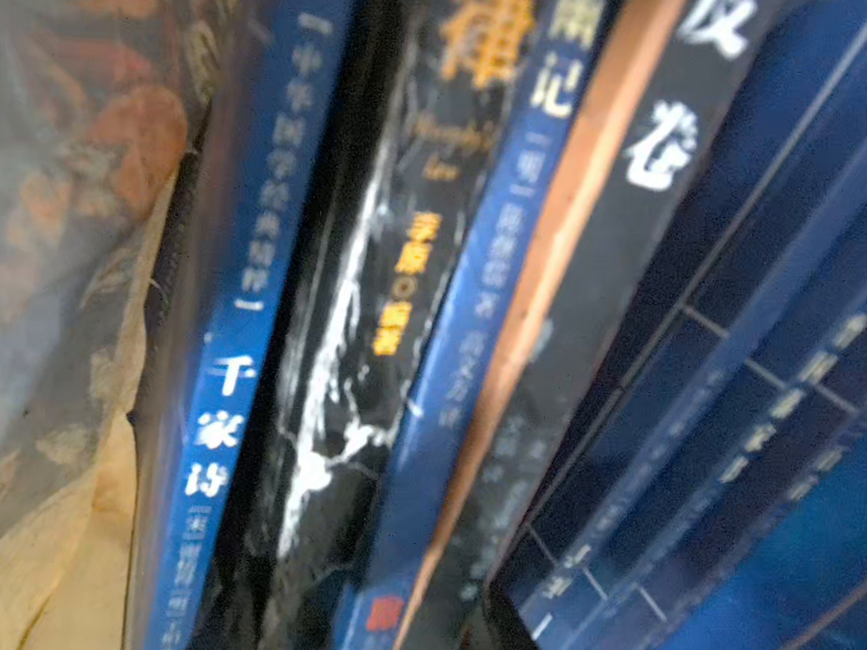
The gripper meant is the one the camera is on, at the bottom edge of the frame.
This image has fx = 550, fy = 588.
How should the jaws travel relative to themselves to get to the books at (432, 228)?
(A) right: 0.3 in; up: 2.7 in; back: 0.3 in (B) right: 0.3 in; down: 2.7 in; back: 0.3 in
(A) right: 0.3 in; up: 2.7 in; back: 0.3 in
